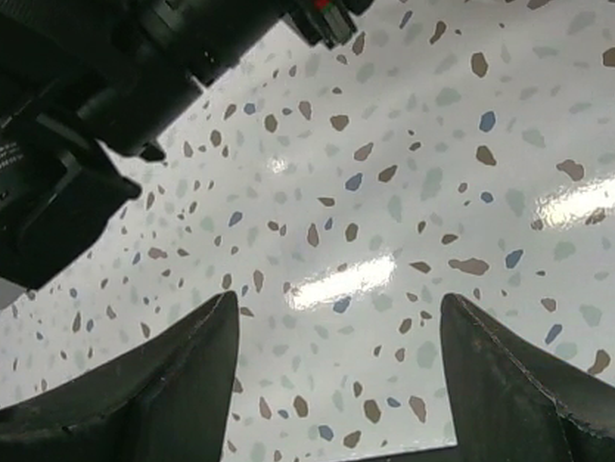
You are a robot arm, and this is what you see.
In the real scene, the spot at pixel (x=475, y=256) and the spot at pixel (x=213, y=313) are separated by 32.8 centimetres, point to point.
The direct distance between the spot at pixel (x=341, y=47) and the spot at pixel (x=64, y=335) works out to 47.6 centimetres.
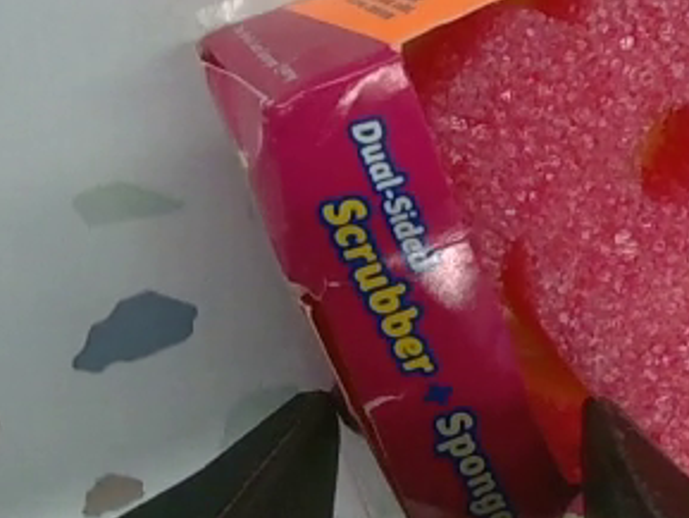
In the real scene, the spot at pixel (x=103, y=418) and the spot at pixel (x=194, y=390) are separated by 1.5 centimetres, point to point.
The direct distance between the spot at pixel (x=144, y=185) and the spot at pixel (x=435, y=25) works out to 5.9 centimetres.
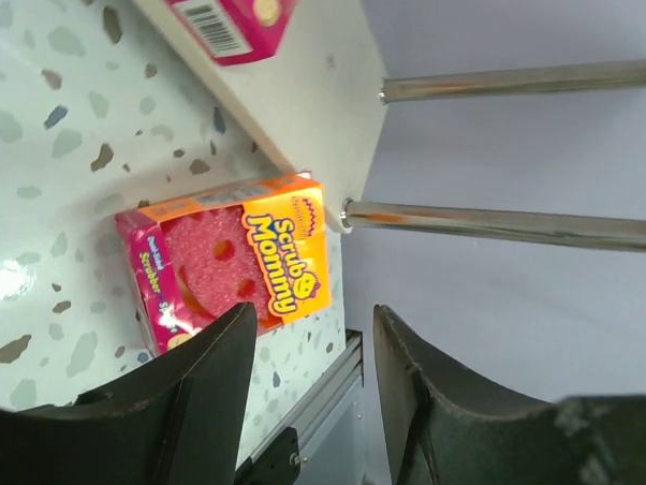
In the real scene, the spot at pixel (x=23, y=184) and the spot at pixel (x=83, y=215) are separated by 3.7 centimetres, point to point.
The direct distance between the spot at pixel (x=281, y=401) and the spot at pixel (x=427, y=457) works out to 43.4 centimetres.
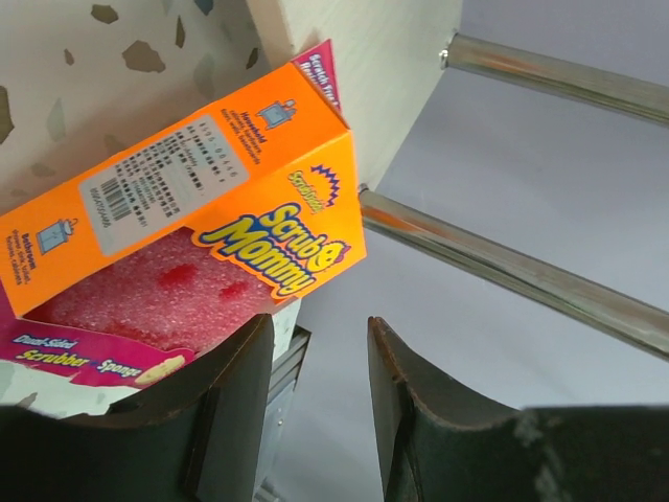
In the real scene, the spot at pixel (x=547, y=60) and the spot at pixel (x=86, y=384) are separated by 35.1 centimetres, point to point.
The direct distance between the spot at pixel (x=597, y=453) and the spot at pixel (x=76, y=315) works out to 14.5 centimetres.
